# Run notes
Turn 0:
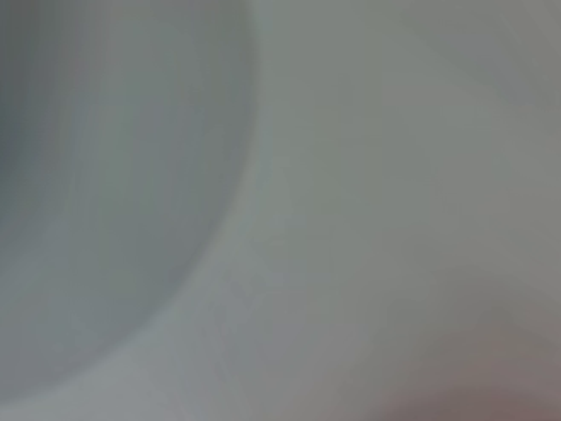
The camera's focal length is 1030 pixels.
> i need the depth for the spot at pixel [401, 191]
234 mm
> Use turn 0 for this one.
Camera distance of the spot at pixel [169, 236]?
247 mm
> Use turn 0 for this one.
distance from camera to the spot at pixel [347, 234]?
235 mm
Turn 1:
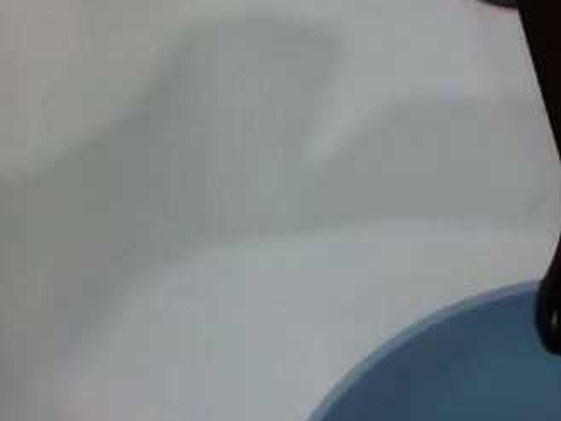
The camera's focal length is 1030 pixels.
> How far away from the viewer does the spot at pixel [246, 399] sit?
362 mm
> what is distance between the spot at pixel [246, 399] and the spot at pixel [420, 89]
152 mm
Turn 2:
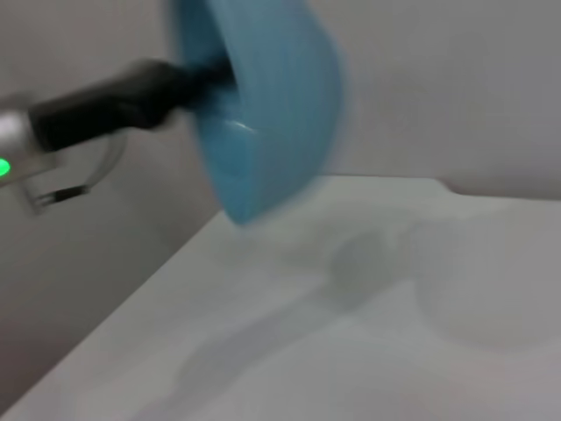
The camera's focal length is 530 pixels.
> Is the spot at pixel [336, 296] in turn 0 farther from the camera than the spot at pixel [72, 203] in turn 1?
No
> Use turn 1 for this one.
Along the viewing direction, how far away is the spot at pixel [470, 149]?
405 mm
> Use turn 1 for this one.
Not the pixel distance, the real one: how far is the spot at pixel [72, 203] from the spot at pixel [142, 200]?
31 mm
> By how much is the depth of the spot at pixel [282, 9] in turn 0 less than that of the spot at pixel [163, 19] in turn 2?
549 mm
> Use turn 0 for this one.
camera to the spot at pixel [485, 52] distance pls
237 mm
